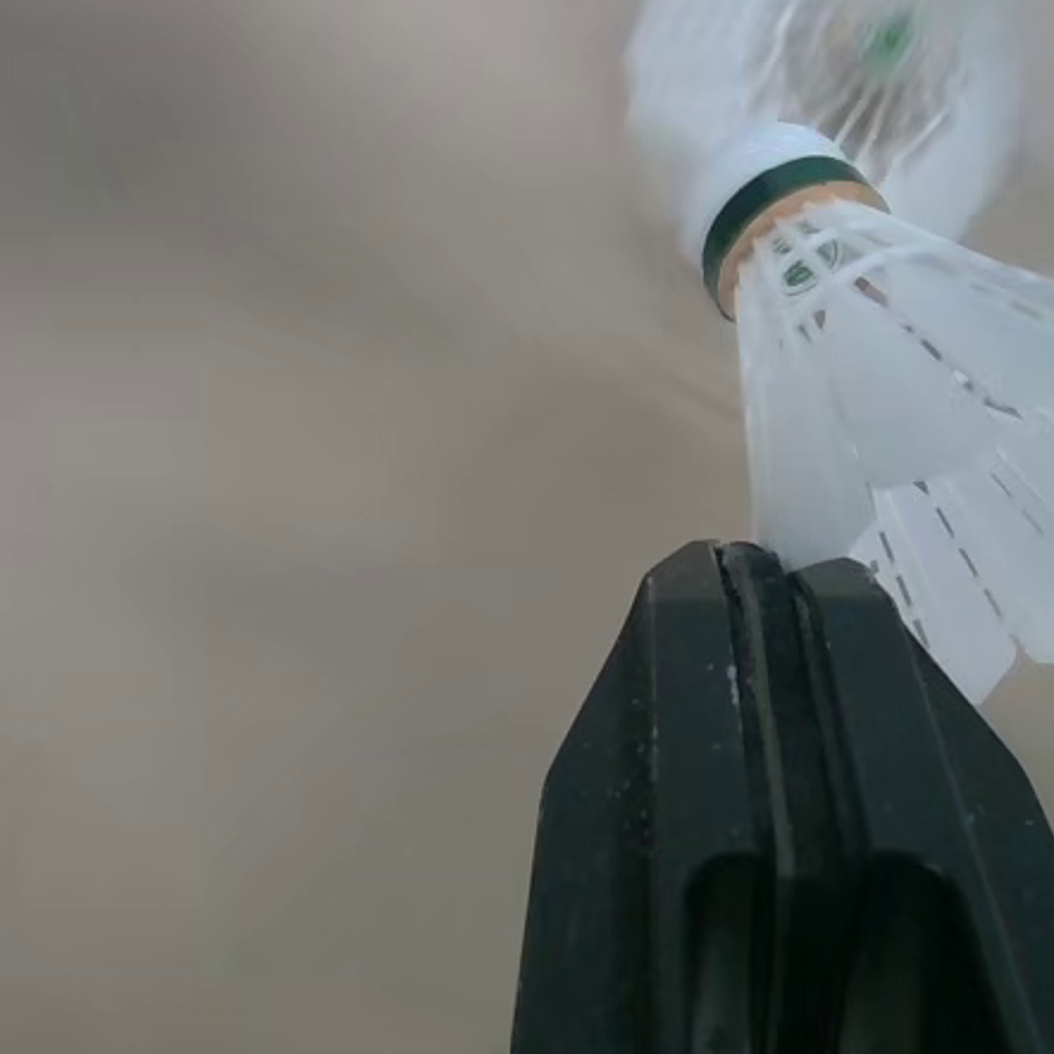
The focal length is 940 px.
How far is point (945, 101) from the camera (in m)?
0.173
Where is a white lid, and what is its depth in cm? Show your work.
Location: (771, 146)
Edges: (680, 225), (816, 131)
Apparent size = √((816 - 680)² + (225 - 131)²) = 165 px
Actual size ≈ 2.3 cm
Distance from the camera = focal length × actual size / apparent size = 940 × 2.3 / 165 = 13.1 cm
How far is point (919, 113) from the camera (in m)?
0.168
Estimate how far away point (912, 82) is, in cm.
17.0
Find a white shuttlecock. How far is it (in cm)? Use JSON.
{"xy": [850, 27], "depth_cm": 16.9}
